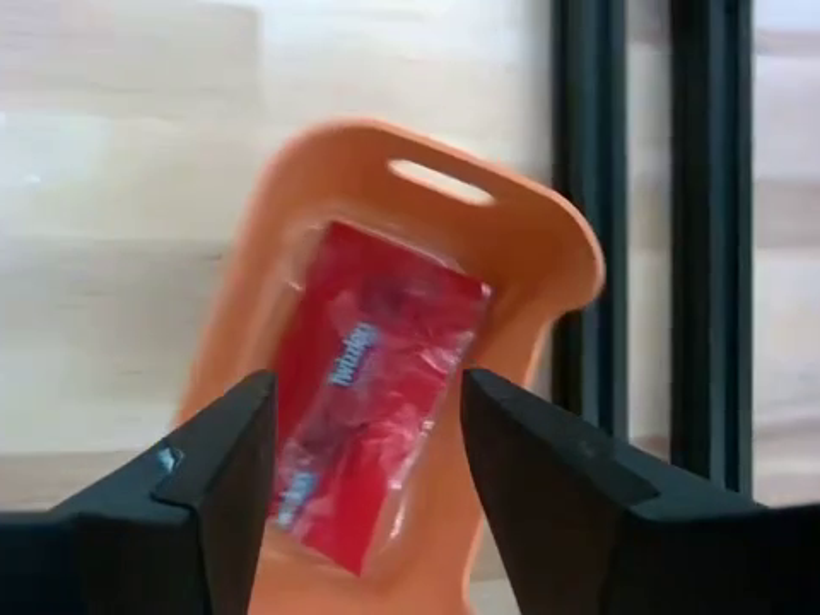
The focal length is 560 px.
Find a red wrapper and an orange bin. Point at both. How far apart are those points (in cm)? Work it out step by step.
Red wrapper: at (388, 315), depth ≈ 19.0 cm
Orange bin: at (516, 240), depth ≈ 18.1 cm
Offset in the image plane ≈ 4.8 cm
Depth offset = 19.0 − 18.1 = 0.9 cm
Straight-line distance = √(offset in the image plane² + depth offset²) = √(4.8² + 0.9²) = 4.9 cm
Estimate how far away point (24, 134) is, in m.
0.198
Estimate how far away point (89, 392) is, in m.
0.201
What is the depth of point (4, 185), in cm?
19.7
